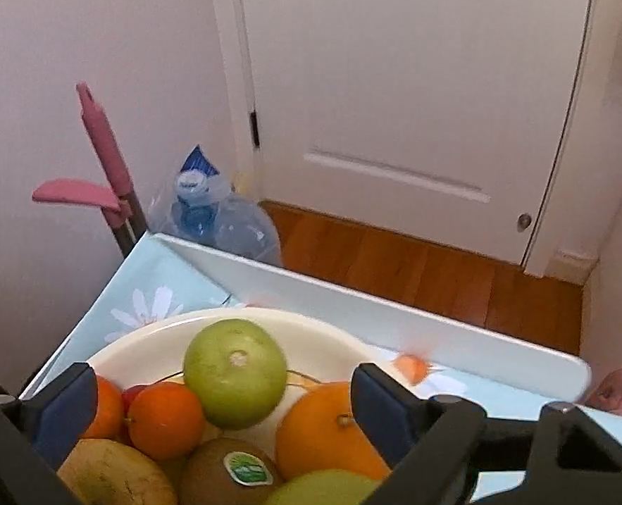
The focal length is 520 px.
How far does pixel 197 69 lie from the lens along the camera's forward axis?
1150 millimetres

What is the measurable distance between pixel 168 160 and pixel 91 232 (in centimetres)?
27.8

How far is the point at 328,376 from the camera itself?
0.28 meters

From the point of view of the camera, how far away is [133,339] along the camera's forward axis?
270mm

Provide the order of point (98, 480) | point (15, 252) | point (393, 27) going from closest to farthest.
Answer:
point (98, 480) → point (15, 252) → point (393, 27)

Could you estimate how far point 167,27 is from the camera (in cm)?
100.1

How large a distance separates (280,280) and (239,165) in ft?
3.95

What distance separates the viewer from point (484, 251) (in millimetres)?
1385

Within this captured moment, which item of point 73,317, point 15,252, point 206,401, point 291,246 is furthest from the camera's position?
point 291,246

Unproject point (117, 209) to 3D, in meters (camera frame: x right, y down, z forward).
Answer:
(-0.184, -0.042, 0.479)

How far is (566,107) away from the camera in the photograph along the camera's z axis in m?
1.01

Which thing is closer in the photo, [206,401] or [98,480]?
[98,480]

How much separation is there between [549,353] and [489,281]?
3.730ft

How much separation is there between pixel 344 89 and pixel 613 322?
0.81 m

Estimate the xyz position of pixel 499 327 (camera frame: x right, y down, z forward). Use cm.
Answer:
(47.3, 18.2, 124.4)

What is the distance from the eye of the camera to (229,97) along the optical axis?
1.32 metres

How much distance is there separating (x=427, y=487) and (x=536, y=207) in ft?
4.20

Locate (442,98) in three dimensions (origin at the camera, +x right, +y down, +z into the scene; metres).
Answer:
(0.304, -0.339, 1.123)

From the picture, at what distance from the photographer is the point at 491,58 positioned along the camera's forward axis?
39.63 inches

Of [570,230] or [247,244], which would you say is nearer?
[247,244]

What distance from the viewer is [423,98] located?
1143mm

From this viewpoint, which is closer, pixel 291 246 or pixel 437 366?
pixel 437 366

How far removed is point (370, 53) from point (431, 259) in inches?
22.40
